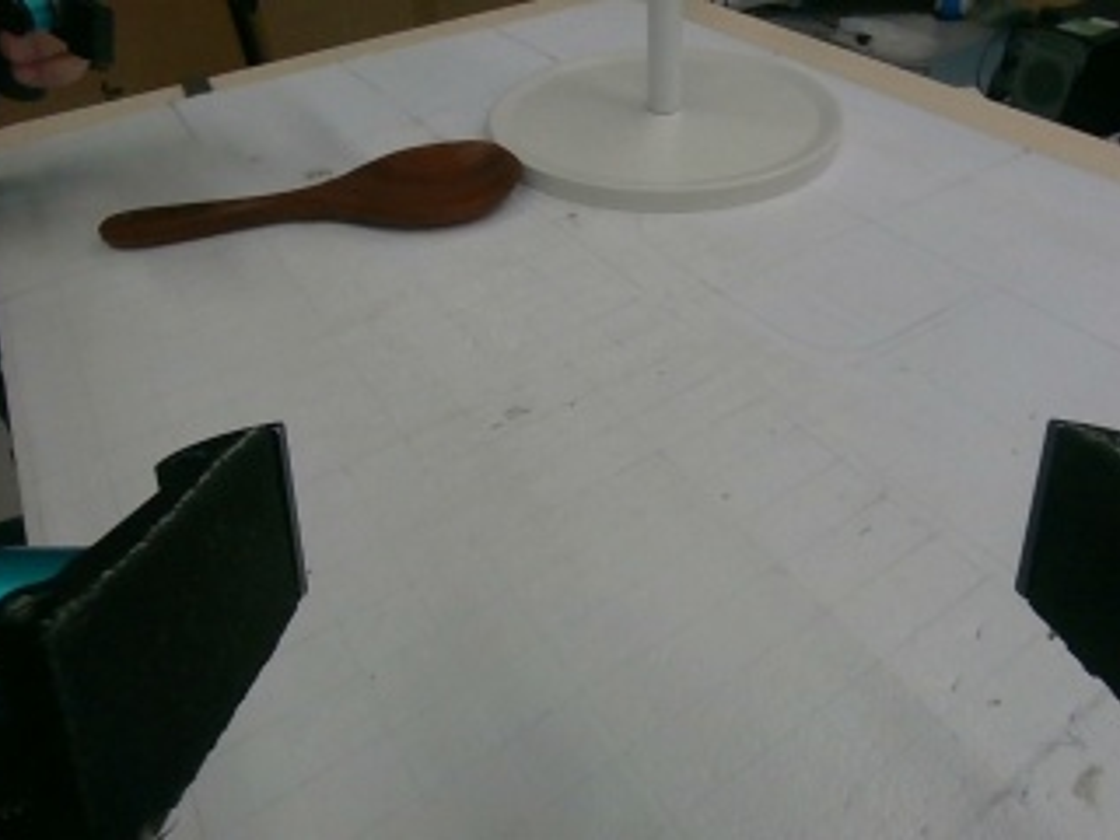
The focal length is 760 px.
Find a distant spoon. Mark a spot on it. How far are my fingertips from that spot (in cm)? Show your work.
Where the fingertips would meet: at (637, 463), depth ≈ 11.2 cm
Distant spoon: at (344, 194), depth ≈ 39.3 cm
Forward = object depth - fingertip depth = 39.3 - 11.2 = 28.1 cm
Right of the fingertips ≈ -12.9 cm
Down from the fingertips ≈ -12.3 cm
Straight-line distance = √(forward² + right² + down²) = √(28.1² + (-12.9)² + (-12.3)²) = 33.3 cm
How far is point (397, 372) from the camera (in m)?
0.303
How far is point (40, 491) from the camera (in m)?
0.265
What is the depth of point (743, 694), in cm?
20.1
